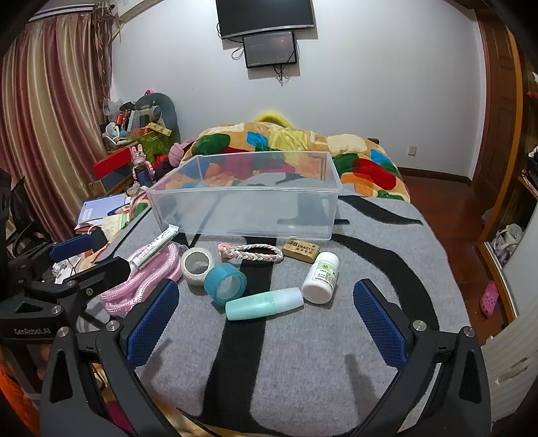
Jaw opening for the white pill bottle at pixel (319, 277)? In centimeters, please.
around 2.8 cm
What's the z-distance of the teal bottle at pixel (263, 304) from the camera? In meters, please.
around 0.174 m
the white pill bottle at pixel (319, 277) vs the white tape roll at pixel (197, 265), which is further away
the white tape roll
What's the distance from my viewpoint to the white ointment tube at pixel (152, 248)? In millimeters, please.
around 216 mm
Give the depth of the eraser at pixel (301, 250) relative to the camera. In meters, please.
around 0.232 m
